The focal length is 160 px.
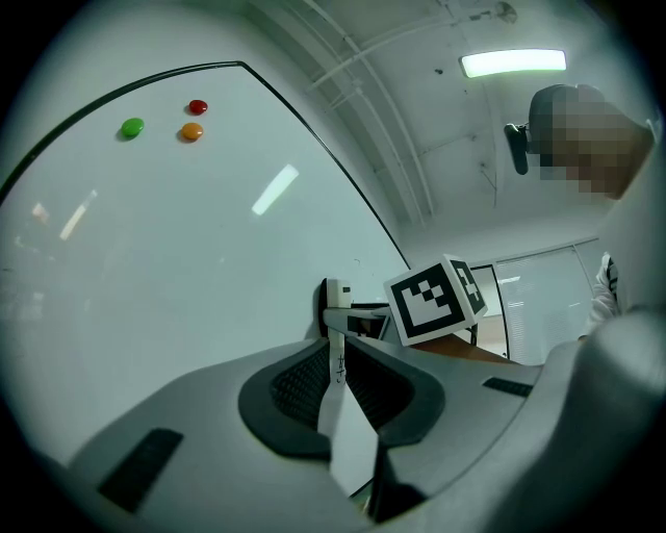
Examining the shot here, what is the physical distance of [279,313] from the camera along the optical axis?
20.0 centimetres

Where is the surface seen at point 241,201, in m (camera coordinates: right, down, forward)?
(-0.123, -0.085, 0.185)

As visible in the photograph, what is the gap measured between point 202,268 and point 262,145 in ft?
0.743

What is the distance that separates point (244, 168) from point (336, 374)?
0.371m

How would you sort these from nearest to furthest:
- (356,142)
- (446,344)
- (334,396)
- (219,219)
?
(446,344), (219,219), (334,396), (356,142)

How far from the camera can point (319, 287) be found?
0.267m

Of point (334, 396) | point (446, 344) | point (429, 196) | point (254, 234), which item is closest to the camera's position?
point (446, 344)

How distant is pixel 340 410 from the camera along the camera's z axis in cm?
23.6

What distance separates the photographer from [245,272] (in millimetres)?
175

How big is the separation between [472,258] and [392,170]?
163.5 centimetres

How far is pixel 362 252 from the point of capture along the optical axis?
0.410m

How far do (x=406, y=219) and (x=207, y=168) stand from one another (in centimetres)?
300.5

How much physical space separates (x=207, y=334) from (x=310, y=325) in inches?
5.63

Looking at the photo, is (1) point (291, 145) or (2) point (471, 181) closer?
(1) point (291, 145)

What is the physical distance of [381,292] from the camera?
17.99 inches

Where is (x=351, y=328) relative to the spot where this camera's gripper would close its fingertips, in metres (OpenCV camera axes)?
(0.013, 0.026, 0.076)

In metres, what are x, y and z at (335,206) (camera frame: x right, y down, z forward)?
(0.004, -0.135, 0.353)

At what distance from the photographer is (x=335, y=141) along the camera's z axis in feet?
4.215

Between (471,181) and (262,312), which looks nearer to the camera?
(262,312)

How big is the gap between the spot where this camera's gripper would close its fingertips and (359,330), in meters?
0.077

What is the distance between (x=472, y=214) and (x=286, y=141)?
2882 mm

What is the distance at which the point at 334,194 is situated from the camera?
0.362 meters

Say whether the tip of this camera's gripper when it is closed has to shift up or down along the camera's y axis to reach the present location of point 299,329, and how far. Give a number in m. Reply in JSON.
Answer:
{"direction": "down", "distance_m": 0.042}

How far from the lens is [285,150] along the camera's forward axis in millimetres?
261

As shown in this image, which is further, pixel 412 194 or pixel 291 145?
pixel 412 194

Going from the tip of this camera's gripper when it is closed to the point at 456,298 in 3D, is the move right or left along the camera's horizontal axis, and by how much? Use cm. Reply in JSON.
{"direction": "right", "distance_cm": 9.1}

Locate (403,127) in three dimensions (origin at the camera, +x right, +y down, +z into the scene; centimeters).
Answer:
(79.1, -156.7, 137.1)
